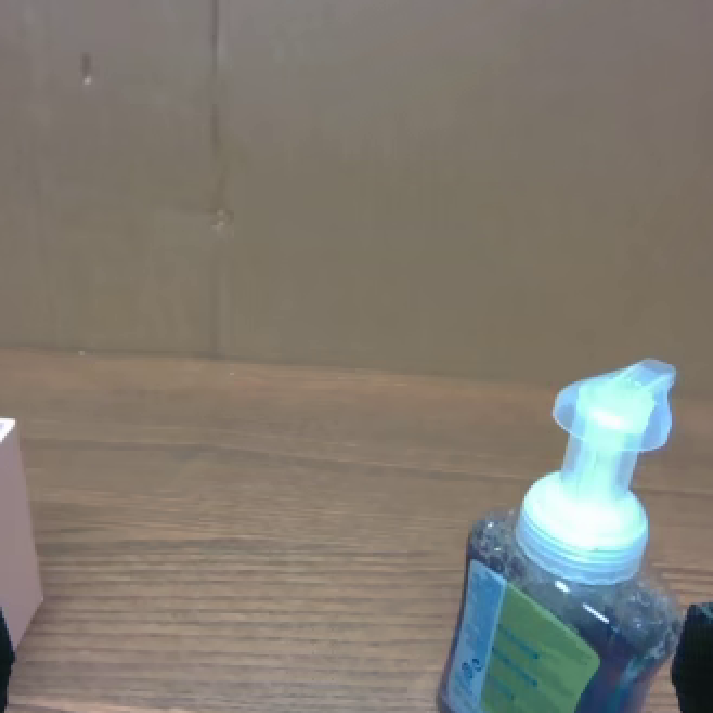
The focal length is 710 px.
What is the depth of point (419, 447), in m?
0.516
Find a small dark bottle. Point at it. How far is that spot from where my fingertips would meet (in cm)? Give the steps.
Where the fingertips would meet: pixel (330, 645), depth ≈ 9.5 cm
Small dark bottle: pixel (566, 636), depth ≈ 23.2 cm
Forward = object depth - fingertip depth = 23.2 - 9.5 = 13.7 cm
Right of the fingertips ≈ 7.8 cm
Down from the fingertips ≈ 4.8 cm
Straight-line distance = √(forward² + right² + down²) = √(13.7² + 7.8² + 4.8²) = 16.5 cm
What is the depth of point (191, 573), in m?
0.381
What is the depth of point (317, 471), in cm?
47.8
